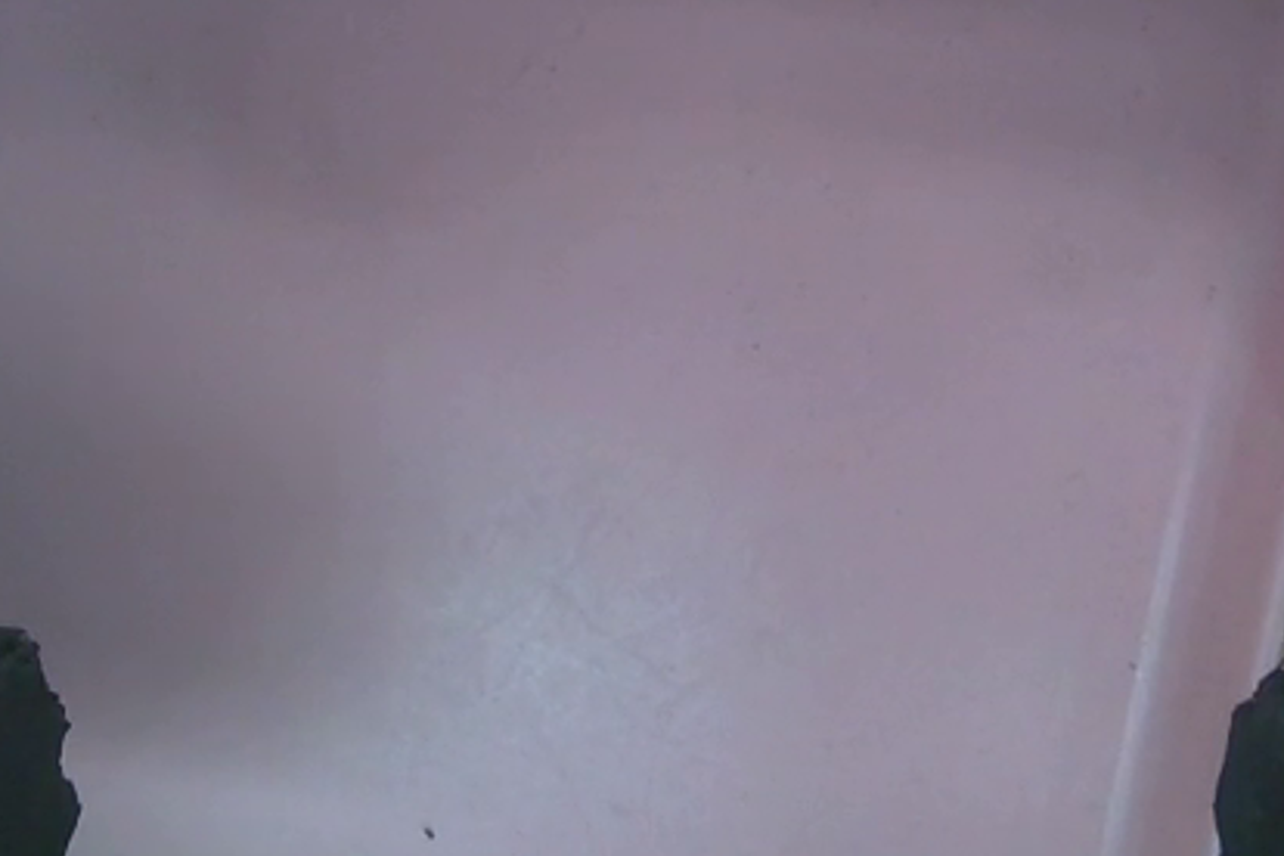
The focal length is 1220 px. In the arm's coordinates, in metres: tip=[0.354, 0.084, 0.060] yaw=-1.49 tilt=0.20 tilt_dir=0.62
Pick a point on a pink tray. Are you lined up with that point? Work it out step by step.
Pink tray: at (556, 172)
Where the gripper would land: (696, 471)
Gap right in the picture ≈ -0.015 m
Gap up in the picture ≈ 0.035 m
Picture right, in the arm's axes = (cos(yaw), sin(yaw)) = (cos(-1.49), sin(-1.49)) = (0.081, -0.997)
Picture up, in the arm's axes = (-sin(yaw), cos(yaw)) = (0.997, 0.081)
Move = gap right · picture right + gap up · picture up = -0.015 · (0.081, -0.997) + 0.035 · (0.997, 0.081) = (0.034, 0.018) m
Goal = tip + move = (0.354, 0.084) + (0.034, 0.018) = (0.388, 0.102) m
Distance to move = √(0.034² + 0.018²) = 0.038 m
Lined up (within 0.02 m)? 0.038 ≥ 0.02, so no
